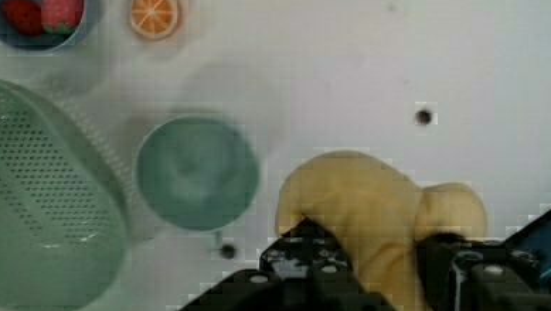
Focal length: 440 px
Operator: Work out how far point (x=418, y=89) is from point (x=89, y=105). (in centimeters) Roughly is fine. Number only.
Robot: 37
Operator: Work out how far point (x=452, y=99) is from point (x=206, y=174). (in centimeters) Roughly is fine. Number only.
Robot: 29
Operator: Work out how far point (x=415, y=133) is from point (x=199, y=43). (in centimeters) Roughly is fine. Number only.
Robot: 26
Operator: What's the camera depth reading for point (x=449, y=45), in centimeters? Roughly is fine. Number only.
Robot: 49
